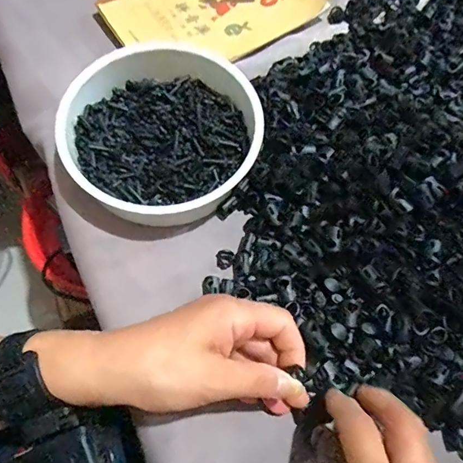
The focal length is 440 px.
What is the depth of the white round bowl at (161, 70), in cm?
37.3
